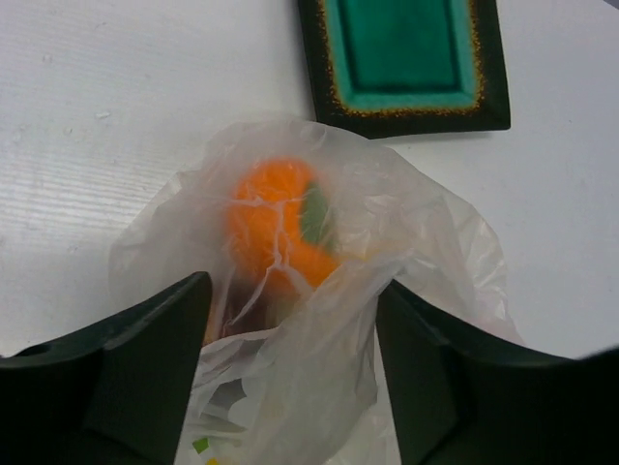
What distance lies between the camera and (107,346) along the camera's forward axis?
7.8 cm

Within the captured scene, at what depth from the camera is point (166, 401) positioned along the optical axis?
10.5 centimetres

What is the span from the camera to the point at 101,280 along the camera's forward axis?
234 millimetres

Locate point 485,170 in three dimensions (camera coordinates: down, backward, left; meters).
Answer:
(-0.069, -0.386, -0.184)

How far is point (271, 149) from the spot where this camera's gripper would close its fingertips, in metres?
0.146

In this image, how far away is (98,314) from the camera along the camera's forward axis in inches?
9.17

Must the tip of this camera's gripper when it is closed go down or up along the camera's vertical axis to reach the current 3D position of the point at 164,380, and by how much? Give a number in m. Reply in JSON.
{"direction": "down", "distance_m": 0.022}

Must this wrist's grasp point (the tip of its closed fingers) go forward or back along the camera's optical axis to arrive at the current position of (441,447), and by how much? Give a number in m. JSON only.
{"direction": "back", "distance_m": 0.071}

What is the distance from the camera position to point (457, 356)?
68 mm

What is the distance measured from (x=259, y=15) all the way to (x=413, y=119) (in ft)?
0.483

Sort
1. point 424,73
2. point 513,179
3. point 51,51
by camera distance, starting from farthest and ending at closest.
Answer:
point 513,179, point 424,73, point 51,51

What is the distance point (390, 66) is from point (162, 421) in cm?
30.4

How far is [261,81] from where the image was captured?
0.283 meters

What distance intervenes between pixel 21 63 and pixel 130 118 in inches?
2.48

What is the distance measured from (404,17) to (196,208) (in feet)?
0.788

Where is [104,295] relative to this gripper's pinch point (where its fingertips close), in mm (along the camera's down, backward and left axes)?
(19, -86, 121)

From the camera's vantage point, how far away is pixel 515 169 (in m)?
0.407

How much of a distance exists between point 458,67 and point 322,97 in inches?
5.84

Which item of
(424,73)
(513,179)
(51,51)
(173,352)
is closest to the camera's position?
(173,352)

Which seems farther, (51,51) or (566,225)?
(566,225)

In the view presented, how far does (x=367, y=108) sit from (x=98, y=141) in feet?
0.636

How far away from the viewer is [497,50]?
346 millimetres

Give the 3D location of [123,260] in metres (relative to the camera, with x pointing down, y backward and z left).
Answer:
(0.014, -0.238, 0.116)

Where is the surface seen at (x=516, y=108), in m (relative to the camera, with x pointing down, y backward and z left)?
(-0.143, -0.410, -0.231)

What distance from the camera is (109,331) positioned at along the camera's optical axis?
88mm

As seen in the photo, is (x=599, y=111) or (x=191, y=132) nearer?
(x=191, y=132)
